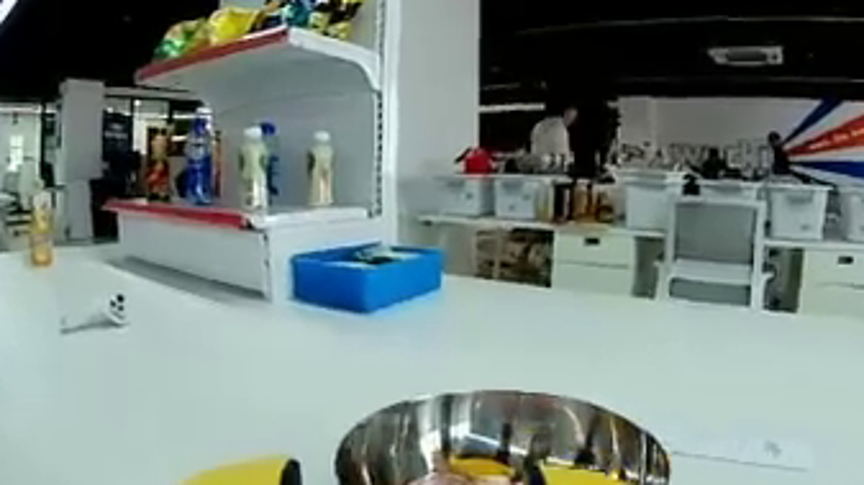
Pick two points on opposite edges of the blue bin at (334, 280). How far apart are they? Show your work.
True size ≈ 30.8 cm
Edges: (293, 278), (442, 278)
Apparent size = 442 - 293 = 149 px
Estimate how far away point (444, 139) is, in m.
3.484
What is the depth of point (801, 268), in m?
1.886
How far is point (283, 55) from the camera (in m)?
1.090
